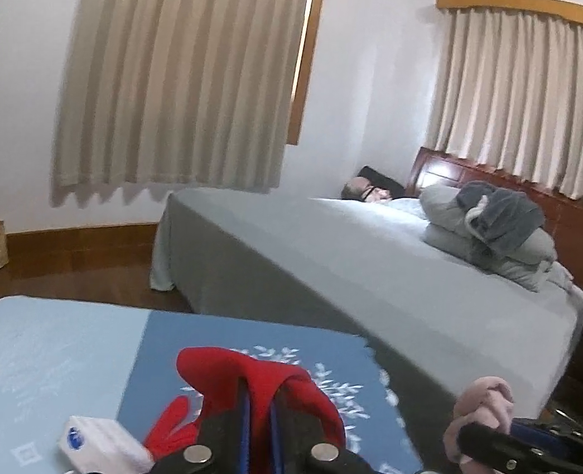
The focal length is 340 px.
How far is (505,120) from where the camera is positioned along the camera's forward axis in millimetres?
2142

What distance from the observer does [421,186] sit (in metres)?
2.734

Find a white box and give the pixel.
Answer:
[96,440]

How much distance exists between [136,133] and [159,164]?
259 millimetres

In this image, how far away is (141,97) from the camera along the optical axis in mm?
1749

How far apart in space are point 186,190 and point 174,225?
0.626ft

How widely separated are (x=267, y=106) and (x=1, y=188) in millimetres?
1771

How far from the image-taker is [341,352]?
1.531 ft

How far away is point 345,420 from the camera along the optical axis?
0.331 m

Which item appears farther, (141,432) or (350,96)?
(350,96)

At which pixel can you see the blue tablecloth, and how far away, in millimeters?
[47,365], 298 millimeters

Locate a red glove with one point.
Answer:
[227, 367]

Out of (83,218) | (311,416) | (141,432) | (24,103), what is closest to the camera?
(311,416)

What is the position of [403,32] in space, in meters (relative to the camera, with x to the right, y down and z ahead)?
(1.141, -2.092, 2.871)

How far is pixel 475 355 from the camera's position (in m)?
0.603

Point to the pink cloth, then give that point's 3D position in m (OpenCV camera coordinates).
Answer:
[483, 407], at (0.106, 0.084, 0.145)

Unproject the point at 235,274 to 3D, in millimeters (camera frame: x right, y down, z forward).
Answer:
(-190, 125, 1143)

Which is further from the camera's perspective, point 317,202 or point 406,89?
point 406,89

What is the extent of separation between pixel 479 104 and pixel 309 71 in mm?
1345

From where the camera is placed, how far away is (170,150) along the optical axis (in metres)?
1.964

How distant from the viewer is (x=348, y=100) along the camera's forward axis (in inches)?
110.66
